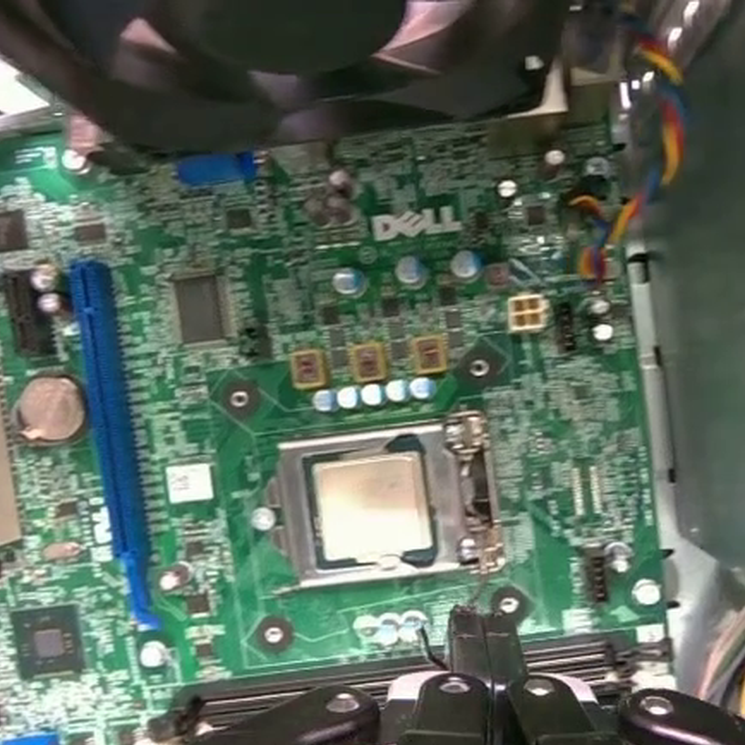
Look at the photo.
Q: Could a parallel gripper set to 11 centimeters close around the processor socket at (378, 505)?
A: Yes
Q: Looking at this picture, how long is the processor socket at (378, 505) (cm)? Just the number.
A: 6.6
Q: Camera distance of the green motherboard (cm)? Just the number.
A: 20.5
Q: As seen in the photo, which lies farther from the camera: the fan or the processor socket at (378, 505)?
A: processor socket
